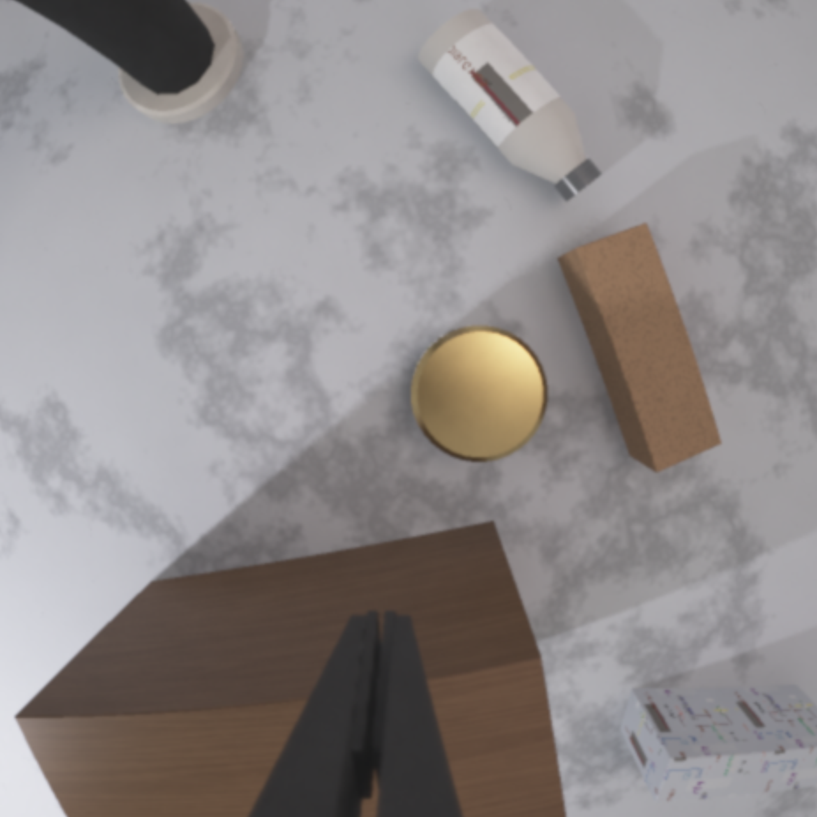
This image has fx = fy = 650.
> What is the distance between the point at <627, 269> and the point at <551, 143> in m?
0.088
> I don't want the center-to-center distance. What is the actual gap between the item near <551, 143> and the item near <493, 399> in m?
0.091
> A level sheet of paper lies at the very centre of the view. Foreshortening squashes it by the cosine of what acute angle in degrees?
7
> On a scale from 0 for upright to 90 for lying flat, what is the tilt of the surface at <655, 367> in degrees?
90
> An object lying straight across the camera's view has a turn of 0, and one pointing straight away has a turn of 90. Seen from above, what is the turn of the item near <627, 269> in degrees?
68
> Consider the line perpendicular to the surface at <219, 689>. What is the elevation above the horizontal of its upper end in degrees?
0
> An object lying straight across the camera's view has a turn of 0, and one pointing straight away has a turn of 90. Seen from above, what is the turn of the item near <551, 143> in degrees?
50
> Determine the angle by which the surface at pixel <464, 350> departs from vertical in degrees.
90
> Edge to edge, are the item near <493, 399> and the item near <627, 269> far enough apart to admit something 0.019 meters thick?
yes
